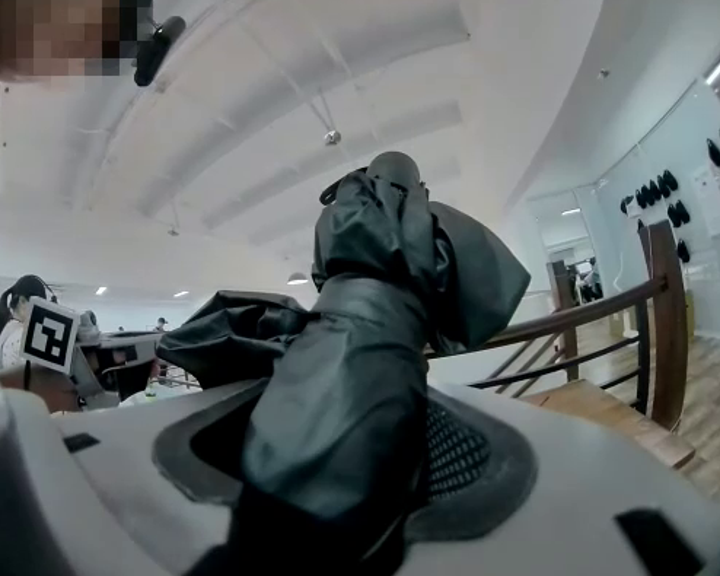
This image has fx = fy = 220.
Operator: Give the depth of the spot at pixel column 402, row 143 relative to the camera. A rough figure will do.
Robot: About 299 cm
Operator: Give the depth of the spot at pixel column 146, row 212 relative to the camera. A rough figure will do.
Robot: About 273 cm
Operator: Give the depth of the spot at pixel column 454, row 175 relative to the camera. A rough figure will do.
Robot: About 386 cm
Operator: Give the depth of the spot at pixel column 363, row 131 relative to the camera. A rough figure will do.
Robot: About 269 cm
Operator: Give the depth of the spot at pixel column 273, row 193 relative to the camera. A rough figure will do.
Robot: About 345 cm
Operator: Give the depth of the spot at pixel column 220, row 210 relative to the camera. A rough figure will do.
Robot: About 371 cm
